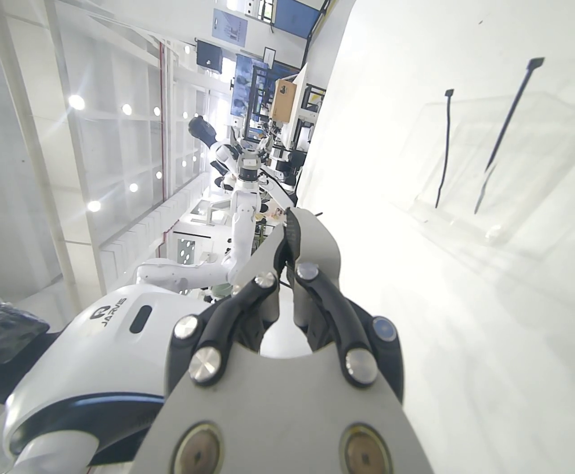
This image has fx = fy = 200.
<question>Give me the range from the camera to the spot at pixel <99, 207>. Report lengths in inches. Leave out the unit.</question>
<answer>138.2</answer>
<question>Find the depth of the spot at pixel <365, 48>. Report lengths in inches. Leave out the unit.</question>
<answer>17.2</answer>
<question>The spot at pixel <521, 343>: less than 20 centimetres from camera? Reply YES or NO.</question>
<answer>YES</answer>
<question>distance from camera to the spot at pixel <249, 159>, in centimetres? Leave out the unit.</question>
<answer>62.9</answer>
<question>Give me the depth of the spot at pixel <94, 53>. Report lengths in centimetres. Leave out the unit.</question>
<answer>293.9</answer>
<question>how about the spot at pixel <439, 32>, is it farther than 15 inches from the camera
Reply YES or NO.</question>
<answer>NO</answer>
